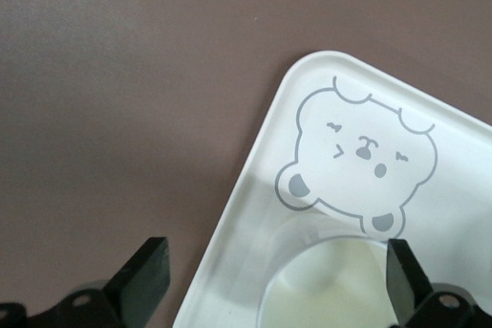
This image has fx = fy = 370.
The Euclidean distance from the gripper fingertips to the cup at <322, 292> is 3 in.
